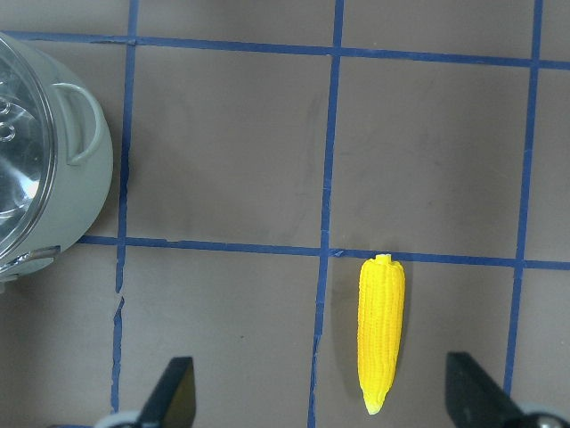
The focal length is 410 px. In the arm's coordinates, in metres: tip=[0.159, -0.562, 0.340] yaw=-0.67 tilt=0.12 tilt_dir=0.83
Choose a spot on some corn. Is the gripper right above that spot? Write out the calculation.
Corn: at (380, 294)
Spot straight below the gripper: (297, 267)
Gap right in the image ≈ 0.090 m
Gap up in the image ≈ -0.027 m
Image right, in the arm's axes = (cos(yaw), sin(yaw)) = (cos(-0.67), sin(-0.67)) = (0.784, -0.621)
Image up, in the arm's axes = (-sin(yaw), cos(yaw)) = (0.621, 0.784)
Move = gap right × image right + gap up × image up = 0.090 × (0.784, -0.621) + (-0.027) × (0.621, 0.784) = (0.054, -0.077) m
New position = tip + move = (0.159, -0.562) + (0.054, -0.077) = (0.213, -0.639) m
Length of the move = √(0.054² + (-0.077)²) = 0.094 m
Lined up (within 0.02 m)? 0.094 ≥ 0.02, so no
